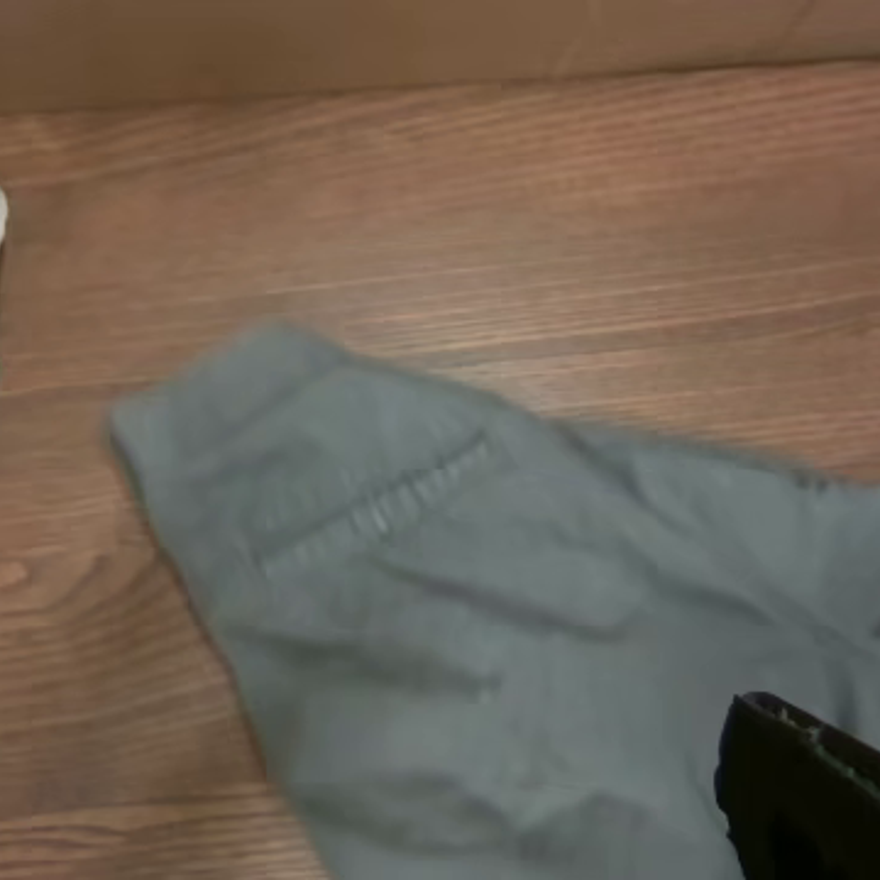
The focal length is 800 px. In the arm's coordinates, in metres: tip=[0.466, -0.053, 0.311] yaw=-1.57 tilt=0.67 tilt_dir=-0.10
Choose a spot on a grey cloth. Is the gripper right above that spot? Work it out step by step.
Grey cloth: at (499, 587)
Going straight down, the gripper lands at: (296, 640)
Error right in the picture: about 0.106 m
Error up in the picture: about 0.027 m
Picture right, in the arm's axes = (cos(yaw), sin(yaw)) = (cos(-1.57), sin(-1.57)) = (0.001, -1.000)
Picture up, in the arm's axes = (-sin(yaw), cos(yaw)) = (1.000, 0.001)
Move = error right * picture right + error up * picture up = 0.106 * (0.001, -1.000) + 0.027 * (1.000, 0.001) = (0.027, -0.106) m
Goal = tip + move = (0.466, -0.053) + (0.027, -0.106) = (0.493, -0.159) m
Distance to move = sqrt(0.027^2 + (-0.106)^2) = 0.109 m
Lined up (within 0.02 m)? 0.109 >= 0.02, so no
